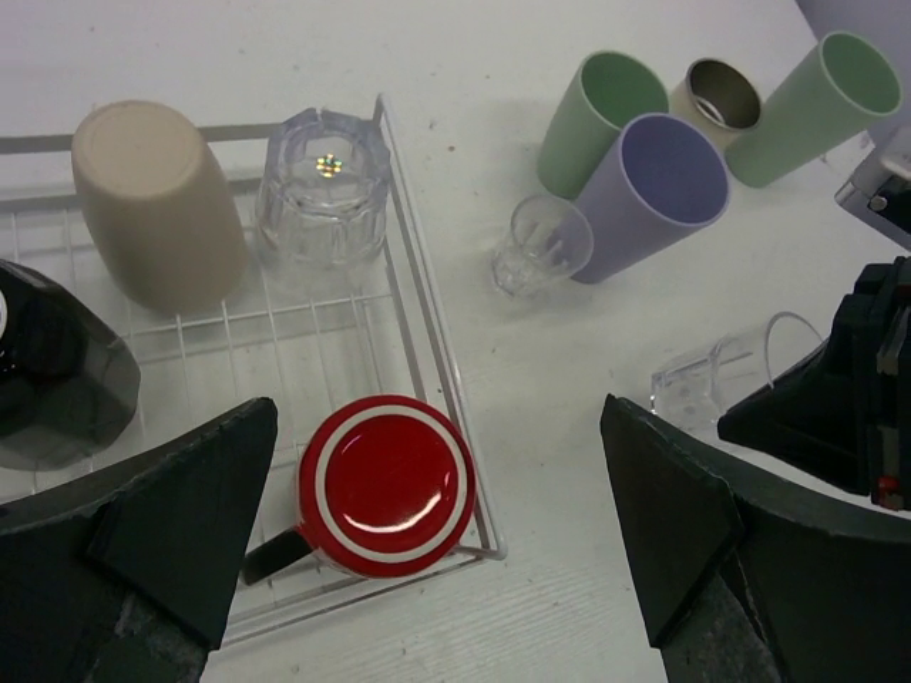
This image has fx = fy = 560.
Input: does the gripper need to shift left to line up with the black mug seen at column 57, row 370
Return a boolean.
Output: true
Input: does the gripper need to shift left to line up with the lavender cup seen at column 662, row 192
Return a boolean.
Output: false
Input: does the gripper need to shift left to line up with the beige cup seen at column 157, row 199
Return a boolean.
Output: true
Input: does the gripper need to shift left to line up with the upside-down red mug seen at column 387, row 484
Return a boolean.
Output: true
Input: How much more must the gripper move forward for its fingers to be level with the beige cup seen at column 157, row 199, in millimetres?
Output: 125 millimetres
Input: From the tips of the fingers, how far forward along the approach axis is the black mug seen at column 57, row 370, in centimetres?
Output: 5.8 centimetres
